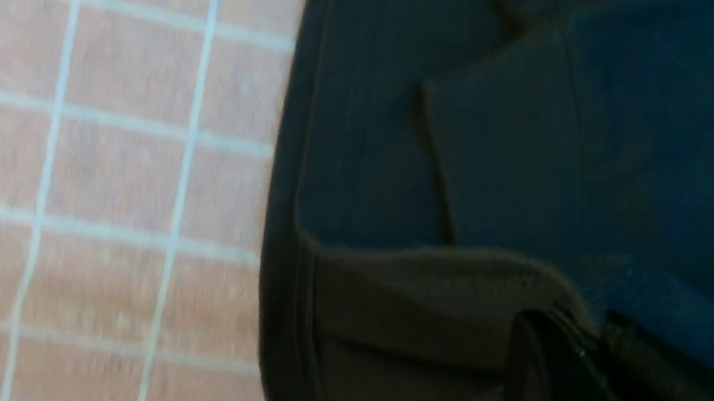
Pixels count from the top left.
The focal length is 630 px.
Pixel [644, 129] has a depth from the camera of 25.9 cm.
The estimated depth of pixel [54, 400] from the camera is 22.9 cm.
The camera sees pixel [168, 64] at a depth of 23.3 cm.
